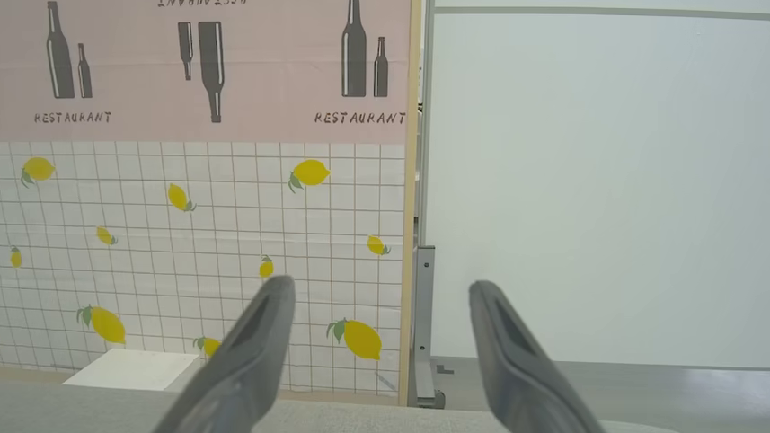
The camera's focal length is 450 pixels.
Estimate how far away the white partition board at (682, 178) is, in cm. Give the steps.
Real size ≈ 80.2 cm
Edge pixels: (676, 364), (689, 18)
Apparent size = √((689 - 676)² + (364 - 18)²) = 346 px
Distance from the camera = focal length × real size / apparent size = 450 × 80.2 / 346 = 104.3 cm
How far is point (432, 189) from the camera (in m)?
1.051
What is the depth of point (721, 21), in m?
0.919
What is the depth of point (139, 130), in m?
0.891
